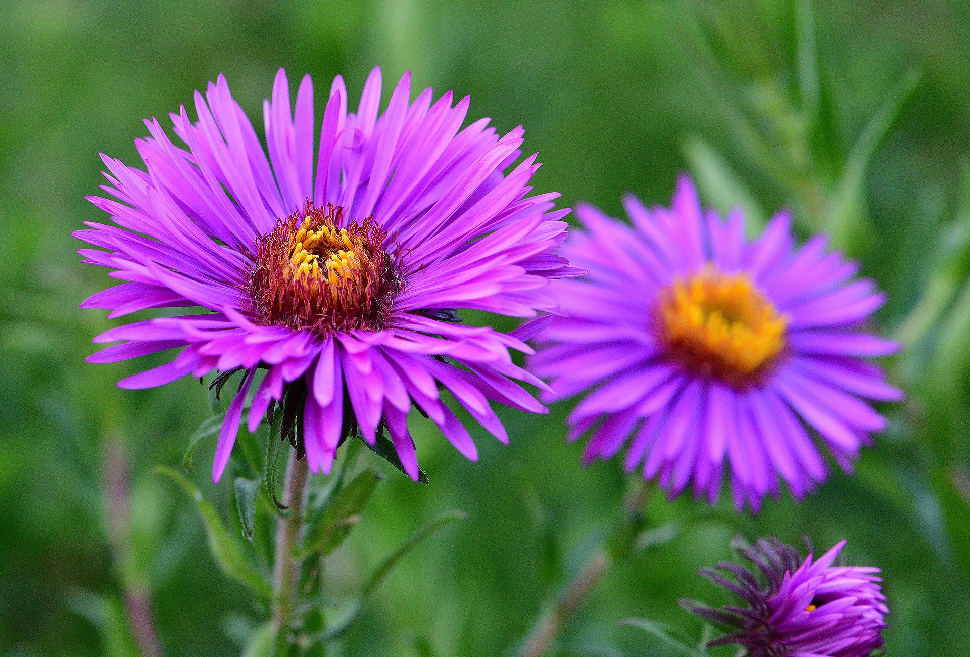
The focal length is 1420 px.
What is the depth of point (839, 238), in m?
0.167
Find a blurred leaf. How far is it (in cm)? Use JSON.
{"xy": [860, 163], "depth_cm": 15.9}
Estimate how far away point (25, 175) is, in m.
0.218
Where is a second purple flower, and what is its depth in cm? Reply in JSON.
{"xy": [715, 349], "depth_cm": 14.8}
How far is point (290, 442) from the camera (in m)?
0.104
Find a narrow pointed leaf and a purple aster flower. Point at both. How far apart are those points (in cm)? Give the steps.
Narrow pointed leaf: at (387, 571), depth ≈ 11.9 cm
Purple aster flower: at (331, 262), depth ≈ 11.8 cm
Offset in the image plane ≈ 2.6 cm
Depth offset = 11.9 - 11.8 = 0.1 cm
Distance = √(offset in the image plane² + depth offset²) = √(2.6² + 0.1²) = 2.6 cm
